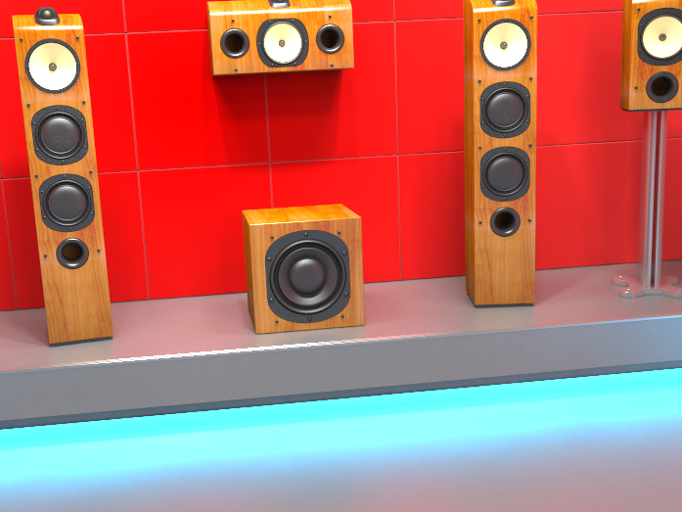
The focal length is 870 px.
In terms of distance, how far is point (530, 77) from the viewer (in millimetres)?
2863

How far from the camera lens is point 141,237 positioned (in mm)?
3275

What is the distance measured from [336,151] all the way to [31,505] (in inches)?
68.8

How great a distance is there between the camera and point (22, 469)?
2411mm

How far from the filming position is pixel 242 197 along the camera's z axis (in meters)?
3.32

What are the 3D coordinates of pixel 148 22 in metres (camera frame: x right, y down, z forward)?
(-0.70, -0.85, 3.14)

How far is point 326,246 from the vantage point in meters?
2.77

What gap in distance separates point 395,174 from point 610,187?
2.90ft

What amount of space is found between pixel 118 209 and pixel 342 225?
969 mm

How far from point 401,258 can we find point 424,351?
2.67ft

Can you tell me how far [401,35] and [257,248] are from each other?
110cm

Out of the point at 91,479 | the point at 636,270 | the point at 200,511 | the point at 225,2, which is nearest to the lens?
the point at 200,511

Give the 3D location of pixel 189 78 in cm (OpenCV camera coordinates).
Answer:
(-56, -66, 320)

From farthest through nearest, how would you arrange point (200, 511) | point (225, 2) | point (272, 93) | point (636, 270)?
point (636, 270), point (272, 93), point (225, 2), point (200, 511)

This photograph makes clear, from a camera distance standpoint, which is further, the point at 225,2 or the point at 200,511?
the point at 225,2

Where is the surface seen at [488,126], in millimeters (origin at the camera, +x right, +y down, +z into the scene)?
(522, -458, 3129)

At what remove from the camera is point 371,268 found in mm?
3459

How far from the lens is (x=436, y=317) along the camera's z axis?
2.92 meters

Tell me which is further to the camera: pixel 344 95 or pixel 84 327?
pixel 344 95

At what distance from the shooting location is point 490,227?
10.5 ft

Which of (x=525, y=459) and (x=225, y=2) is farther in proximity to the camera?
(x=225, y=2)

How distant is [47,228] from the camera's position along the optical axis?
8.74 ft

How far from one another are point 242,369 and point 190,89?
1.16 m
